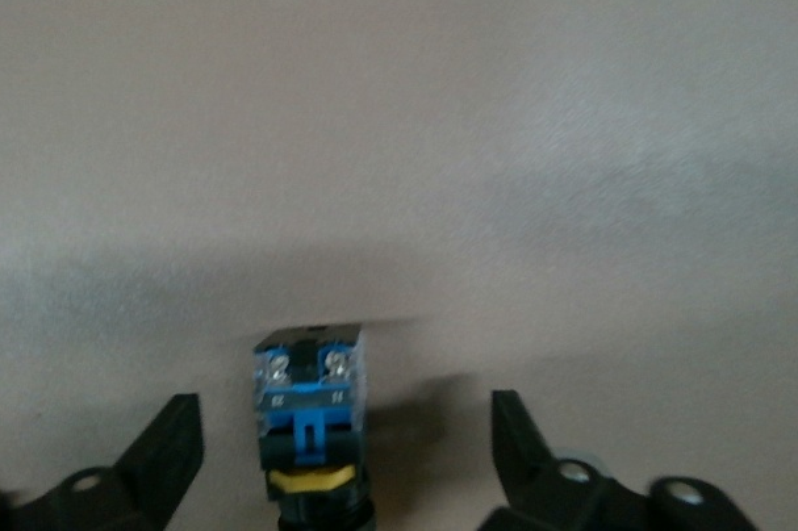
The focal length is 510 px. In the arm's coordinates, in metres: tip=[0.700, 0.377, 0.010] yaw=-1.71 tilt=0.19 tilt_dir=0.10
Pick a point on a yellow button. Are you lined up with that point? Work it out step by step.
Yellow button: at (309, 405)
Spot straight below the gripper: (346, 402)
Offset right in the image ≈ -0.008 m
Offset up in the image ≈ 0.006 m
Image right, in the arm's axes = (cos(yaw), sin(yaw)) = (cos(-1.71), sin(-1.71)) = (-0.139, -0.990)
Image up, in the arm's axes = (-sin(yaw), cos(yaw)) = (0.990, -0.139)
Move = offset right × image right + offset up × image up = -0.008 × (-0.139, -0.990) + 0.006 × (0.990, -0.139) = (0.007, 0.007) m
Target = tip + move = (0.700, 0.377) + (0.007, 0.007) = (0.707, 0.384) m
Length of the move = √(0.007² + 0.007²) = 0.010 m
Lined up (within 0.02 m)? 0.010 < 0.02, so yes
